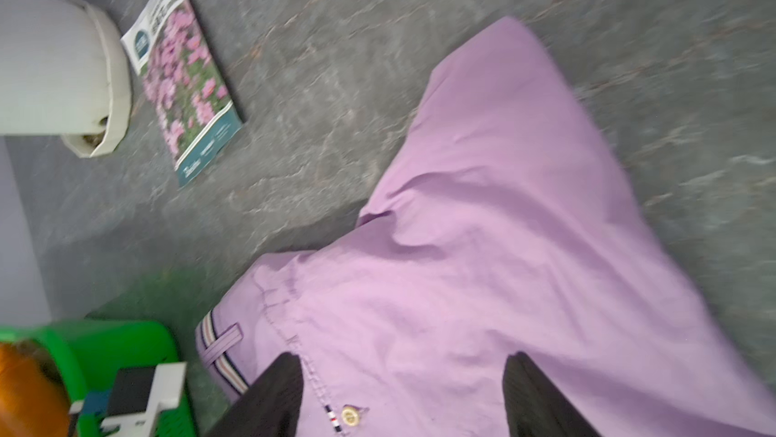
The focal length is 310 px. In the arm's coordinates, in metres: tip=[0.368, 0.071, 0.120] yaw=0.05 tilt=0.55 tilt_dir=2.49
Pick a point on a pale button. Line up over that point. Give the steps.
Pale button: pixel (350, 413)
Where the gripper would land: (466, 278)
Error right in the picture ≈ -0.084 m
Error up in the picture ≈ -0.111 m
Picture right, in the arm's axes = (cos(yaw), sin(yaw)) = (cos(0.05), sin(0.05)) = (0.999, 0.050)
Picture up, in the arm's axes = (-sin(yaw), cos(yaw)) = (-0.050, 0.999)
Move = error right · picture right + error up · picture up = -0.084 · (0.999, 0.050) + (-0.111) · (-0.050, 0.999) = (-0.078, -0.115) m
New position = tip + move = (0.368, 0.071) + (-0.078, -0.115) = (0.290, -0.044) m
Length of the move = √((-0.078)² + (-0.115)²) = 0.139 m
Lined up before moving (within 0.02 m)? 0.139 ≥ 0.02, so no
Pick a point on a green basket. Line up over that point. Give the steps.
Green basket: pixel (92, 348)
Where the gripper would land: (466, 278)
Error right in the picture ≈ -0.334 m
Error up in the picture ≈ -0.100 m
Picture right, in the arm's axes = (cos(yaw), sin(yaw)) = (cos(0.05), sin(0.05)) = (0.999, 0.050)
Picture up, in the arm's axes = (-sin(yaw), cos(yaw)) = (-0.050, 0.999)
Move = error right · picture right + error up · picture up = -0.334 · (0.999, 0.050) + (-0.100) · (-0.050, 0.999) = (-0.329, -0.117) m
New position = tip + move = (0.368, 0.071) + (-0.329, -0.117) = (0.039, -0.046) m
Length of the move = √((-0.329)² + (-0.117)²) = 0.349 m
Lined up before moving (within 0.02 m)? 0.349 ≥ 0.02, so no
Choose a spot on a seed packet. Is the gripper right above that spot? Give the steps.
Seed packet: pixel (165, 42)
Where the gripper would land: (466, 278)
Error right in the picture ≈ -0.291 m
Error up in the picture ≈ 0.166 m
Picture right, in the arm's axes = (cos(yaw), sin(yaw)) = (cos(0.05), sin(0.05)) = (0.999, 0.050)
Picture up, in the arm's axes = (-sin(yaw), cos(yaw)) = (-0.050, 0.999)
Move = error right · picture right + error up · picture up = -0.291 · (0.999, 0.050) + 0.166 · (-0.050, 0.999) = (-0.299, 0.151) m
New position = tip + move = (0.368, 0.071) + (-0.299, 0.151) = (0.069, 0.222) m
Length of the move = √((-0.299)² + 0.151²) = 0.335 m
Lined up (within 0.02 m)? 0.335 ≥ 0.02, so no
